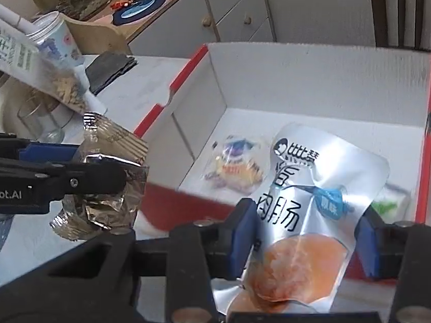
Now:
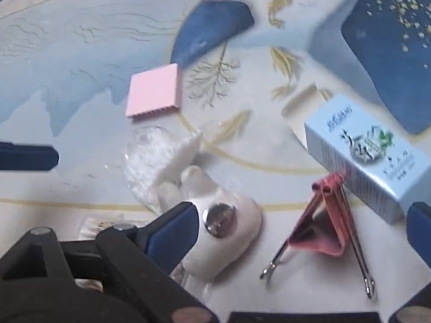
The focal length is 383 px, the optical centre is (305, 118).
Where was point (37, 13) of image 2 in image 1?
hidden
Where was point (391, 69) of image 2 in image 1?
out of view
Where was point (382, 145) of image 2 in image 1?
out of view
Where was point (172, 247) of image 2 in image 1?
on the gripper
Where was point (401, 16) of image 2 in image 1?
out of view
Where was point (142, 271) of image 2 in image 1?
on the gripper
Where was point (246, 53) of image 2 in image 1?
out of view
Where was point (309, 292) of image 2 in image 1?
out of view
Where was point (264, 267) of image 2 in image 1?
out of view
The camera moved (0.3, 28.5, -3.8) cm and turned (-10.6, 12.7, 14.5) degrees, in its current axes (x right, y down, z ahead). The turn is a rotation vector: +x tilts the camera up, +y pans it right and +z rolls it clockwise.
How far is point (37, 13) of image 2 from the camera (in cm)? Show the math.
In image 1: hidden, so can't triangulate
Depth by eye ≈ 41.0 cm
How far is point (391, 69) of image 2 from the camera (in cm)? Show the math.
In image 1: out of view, so can't triangulate
Depth by eye ≈ 26.7 cm
